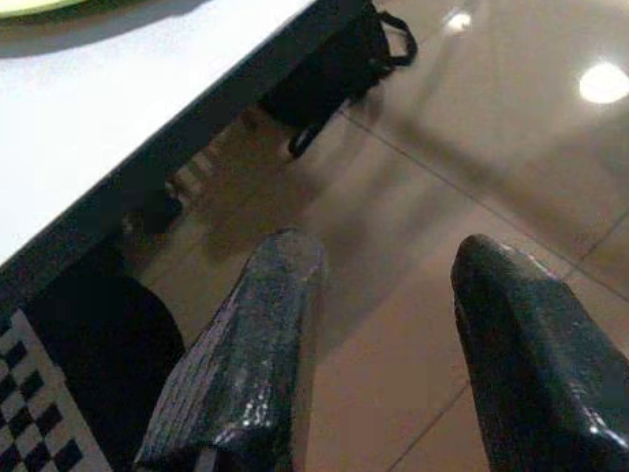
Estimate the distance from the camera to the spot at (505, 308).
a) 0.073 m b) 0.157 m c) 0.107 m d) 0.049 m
a
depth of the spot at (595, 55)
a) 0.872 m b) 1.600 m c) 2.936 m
a
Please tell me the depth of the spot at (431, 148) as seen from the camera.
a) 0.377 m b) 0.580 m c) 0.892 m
c
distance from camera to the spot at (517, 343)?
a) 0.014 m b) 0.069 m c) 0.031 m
b
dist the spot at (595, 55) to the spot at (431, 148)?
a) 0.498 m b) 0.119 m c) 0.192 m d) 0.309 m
d
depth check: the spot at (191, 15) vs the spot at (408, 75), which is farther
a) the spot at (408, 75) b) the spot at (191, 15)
a
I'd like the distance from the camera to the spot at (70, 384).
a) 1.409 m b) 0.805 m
b
